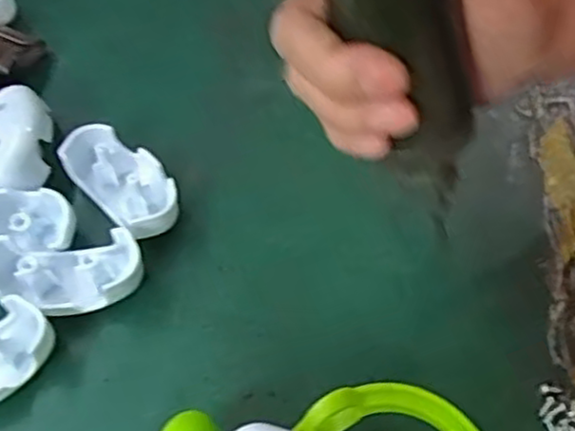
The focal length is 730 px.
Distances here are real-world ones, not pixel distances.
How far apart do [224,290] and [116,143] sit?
0.094 meters

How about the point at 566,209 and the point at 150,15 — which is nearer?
the point at 566,209

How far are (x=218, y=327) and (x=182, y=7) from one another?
0.200 m

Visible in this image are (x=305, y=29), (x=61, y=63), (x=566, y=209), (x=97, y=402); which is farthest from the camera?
(x=61, y=63)

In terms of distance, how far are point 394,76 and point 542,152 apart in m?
0.183

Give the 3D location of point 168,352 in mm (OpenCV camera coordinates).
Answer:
(-52, 60, 319)

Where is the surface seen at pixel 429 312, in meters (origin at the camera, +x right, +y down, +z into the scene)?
(0.063, 0.044, 0.323)

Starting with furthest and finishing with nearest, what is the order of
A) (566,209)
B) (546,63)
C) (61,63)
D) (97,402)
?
(61,63), (566,209), (97,402), (546,63)

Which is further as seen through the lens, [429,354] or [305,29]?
[429,354]

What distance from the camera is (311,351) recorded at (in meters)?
0.315

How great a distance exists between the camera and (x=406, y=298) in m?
0.327

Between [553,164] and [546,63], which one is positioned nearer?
[546,63]

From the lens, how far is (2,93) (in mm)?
363

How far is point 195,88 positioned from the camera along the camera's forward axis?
0.403 m

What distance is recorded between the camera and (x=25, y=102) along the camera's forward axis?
367 millimetres

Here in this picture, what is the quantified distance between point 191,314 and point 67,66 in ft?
0.570

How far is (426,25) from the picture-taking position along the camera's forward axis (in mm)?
217

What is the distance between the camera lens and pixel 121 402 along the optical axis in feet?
1.011

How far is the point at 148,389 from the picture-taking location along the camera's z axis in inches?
12.25

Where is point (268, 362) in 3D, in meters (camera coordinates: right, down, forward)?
(-0.008, 0.063, 0.314)

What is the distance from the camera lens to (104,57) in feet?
1.377

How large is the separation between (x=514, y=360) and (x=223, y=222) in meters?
0.148

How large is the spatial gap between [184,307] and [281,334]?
0.046 meters
